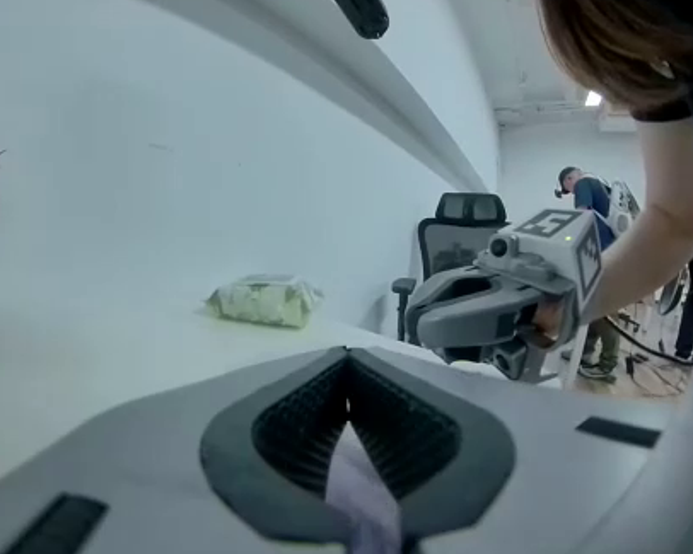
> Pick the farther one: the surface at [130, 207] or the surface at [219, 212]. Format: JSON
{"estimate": "surface at [219, 212]"}
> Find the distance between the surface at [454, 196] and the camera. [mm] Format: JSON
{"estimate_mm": 1314}
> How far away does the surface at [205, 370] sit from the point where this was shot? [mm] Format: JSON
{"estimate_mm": 269}
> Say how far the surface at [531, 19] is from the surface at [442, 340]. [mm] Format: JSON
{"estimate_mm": 3719}
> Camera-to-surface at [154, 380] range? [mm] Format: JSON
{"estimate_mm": 228}
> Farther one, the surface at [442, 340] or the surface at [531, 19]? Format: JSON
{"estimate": "surface at [531, 19]"}
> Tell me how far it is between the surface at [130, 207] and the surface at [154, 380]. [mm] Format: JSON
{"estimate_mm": 325}
